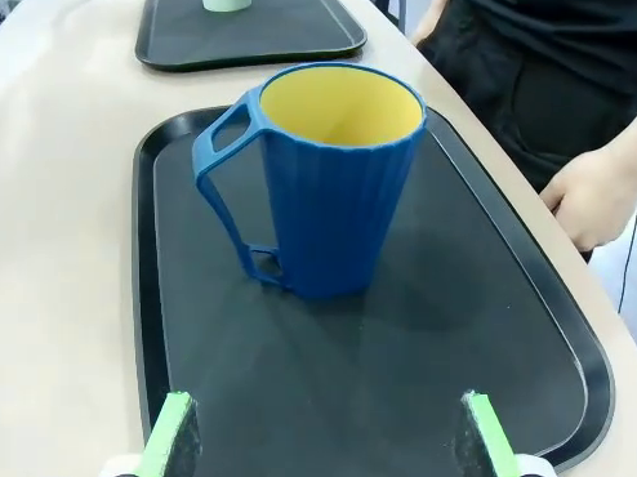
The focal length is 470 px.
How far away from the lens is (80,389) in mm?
231

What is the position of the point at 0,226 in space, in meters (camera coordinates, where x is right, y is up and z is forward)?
(-0.251, 0.014, 0.308)

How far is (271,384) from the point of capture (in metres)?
0.241

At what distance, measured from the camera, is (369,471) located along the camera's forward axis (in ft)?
0.695

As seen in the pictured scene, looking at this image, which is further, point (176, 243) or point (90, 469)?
point (176, 243)

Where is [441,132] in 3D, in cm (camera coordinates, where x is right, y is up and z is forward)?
(11.0, 9.6, 40.1)

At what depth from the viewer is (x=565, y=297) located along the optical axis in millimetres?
284

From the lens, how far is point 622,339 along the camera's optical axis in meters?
0.275

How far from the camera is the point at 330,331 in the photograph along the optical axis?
0.265 metres

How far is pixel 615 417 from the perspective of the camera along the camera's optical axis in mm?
235

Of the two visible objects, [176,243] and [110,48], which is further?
[110,48]

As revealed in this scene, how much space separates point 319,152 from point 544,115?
1.138 ft

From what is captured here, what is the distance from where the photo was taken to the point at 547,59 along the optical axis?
0.402m

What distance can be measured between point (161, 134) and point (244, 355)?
212mm

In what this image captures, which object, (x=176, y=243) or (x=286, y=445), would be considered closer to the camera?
(x=286, y=445)

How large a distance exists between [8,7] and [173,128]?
1.651 metres

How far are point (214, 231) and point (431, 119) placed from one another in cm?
22.6

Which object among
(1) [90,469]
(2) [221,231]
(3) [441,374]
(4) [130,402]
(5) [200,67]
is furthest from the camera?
(5) [200,67]

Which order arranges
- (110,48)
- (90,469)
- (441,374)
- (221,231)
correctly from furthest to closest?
(110,48) > (221,231) > (441,374) > (90,469)

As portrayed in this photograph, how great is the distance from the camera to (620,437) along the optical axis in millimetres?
227

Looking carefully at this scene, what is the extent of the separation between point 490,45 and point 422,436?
1.342 feet

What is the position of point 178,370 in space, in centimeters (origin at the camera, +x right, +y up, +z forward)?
(-7.7, -7.2, 24.1)

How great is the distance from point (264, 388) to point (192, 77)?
34.4 cm
